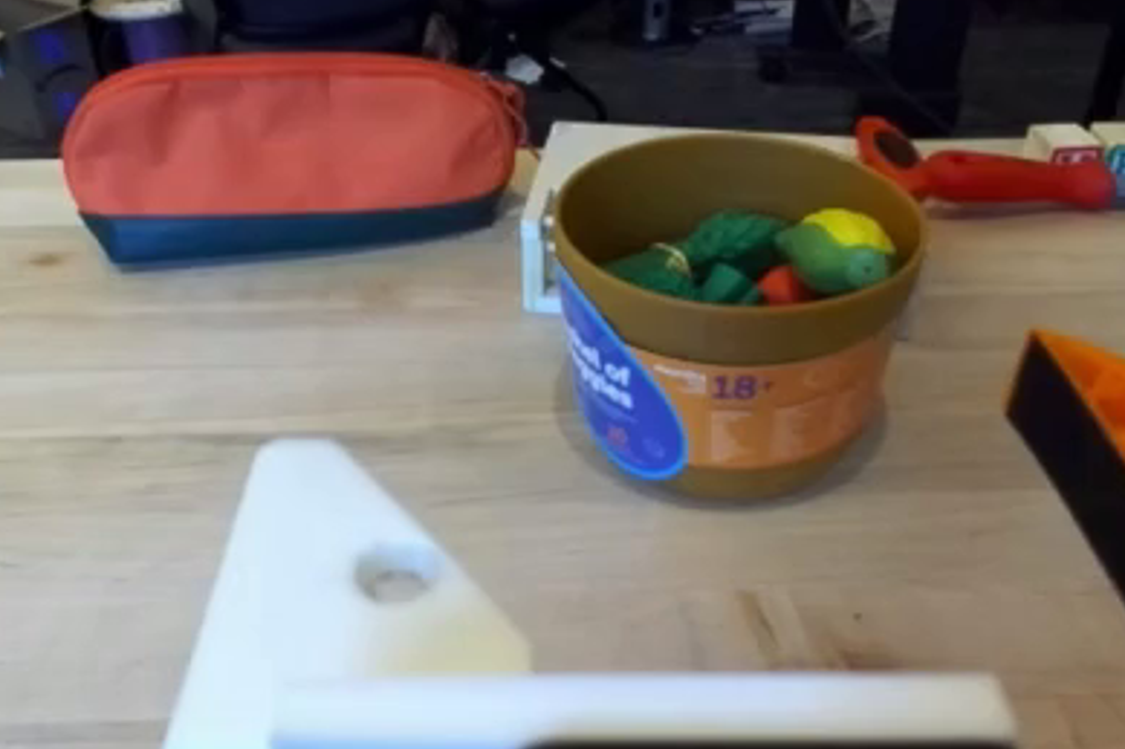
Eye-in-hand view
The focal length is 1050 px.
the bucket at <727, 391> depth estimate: 368 mm.
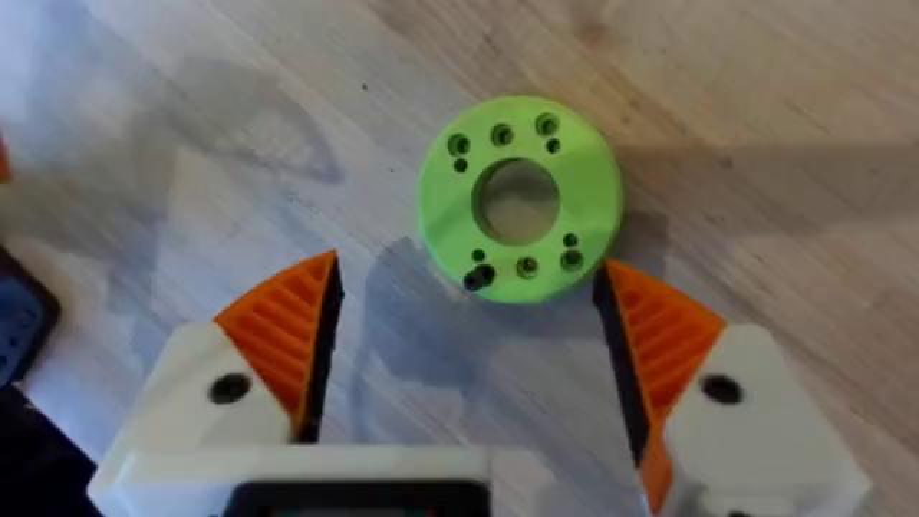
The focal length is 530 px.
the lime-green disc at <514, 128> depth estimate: 219 mm.
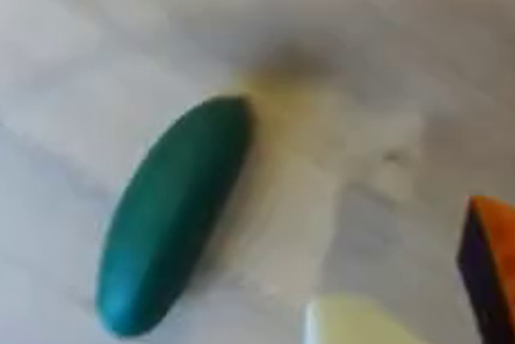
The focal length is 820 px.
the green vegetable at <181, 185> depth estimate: 282 mm.
